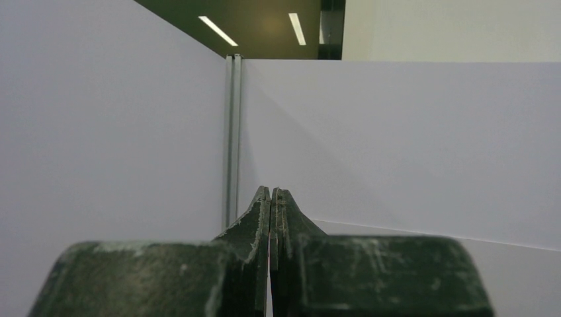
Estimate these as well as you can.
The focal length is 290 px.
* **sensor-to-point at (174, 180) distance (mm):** 640
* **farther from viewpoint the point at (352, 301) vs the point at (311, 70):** point at (311, 70)
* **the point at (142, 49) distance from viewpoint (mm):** 610
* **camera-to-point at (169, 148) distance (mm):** 632
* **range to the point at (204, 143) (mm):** 624
